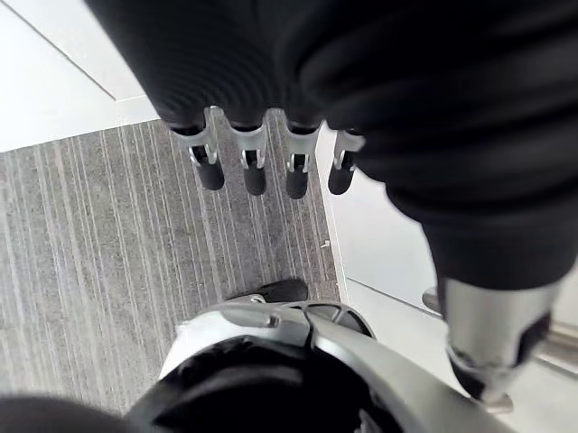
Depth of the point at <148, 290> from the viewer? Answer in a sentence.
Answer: Seen from the camera, the point at <148, 290> lies at a depth of 612 mm.
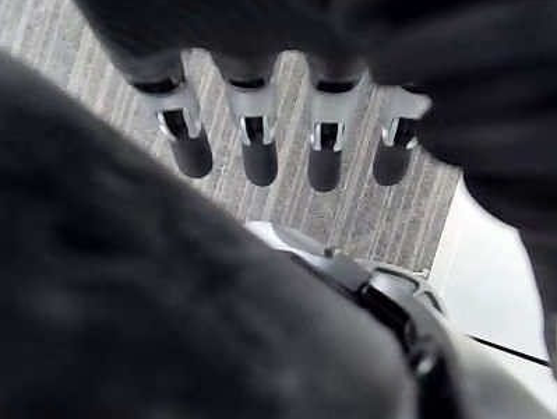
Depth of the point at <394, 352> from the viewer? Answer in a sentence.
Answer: Seen from the camera, the point at <394, 352> lies at a depth of 76 mm.
